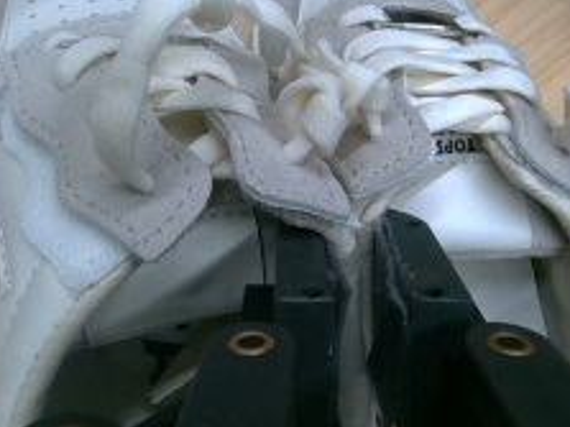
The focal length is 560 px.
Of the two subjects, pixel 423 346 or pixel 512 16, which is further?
pixel 512 16

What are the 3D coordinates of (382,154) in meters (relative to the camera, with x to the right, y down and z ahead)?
(0.017, -0.010, 0.095)

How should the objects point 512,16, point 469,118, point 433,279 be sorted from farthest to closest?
1. point 512,16
2. point 469,118
3. point 433,279

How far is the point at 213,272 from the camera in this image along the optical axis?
9.4 cm

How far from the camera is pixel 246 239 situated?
0.095 meters

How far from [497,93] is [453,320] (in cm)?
6.0

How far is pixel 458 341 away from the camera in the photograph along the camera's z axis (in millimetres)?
75

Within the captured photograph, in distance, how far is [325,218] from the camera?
91 millimetres

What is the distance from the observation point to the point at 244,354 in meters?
0.068

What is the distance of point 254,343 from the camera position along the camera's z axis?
0.236 ft

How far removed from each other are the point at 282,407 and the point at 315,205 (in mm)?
37

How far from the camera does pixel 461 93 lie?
4.44 inches

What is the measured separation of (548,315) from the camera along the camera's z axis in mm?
119

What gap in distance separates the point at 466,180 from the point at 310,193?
37 mm

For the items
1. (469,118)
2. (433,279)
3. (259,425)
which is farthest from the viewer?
(469,118)

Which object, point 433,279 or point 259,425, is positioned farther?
point 433,279

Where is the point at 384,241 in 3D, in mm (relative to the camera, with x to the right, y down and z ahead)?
(16, 5, 91)

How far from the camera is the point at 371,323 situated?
91mm

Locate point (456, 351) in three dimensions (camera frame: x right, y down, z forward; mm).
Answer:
(23, 19, 74)

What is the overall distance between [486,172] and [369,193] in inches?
1.24

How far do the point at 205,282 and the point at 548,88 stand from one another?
159mm

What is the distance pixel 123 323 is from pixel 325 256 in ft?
0.114

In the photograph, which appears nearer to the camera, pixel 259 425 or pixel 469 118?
pixel 259 425
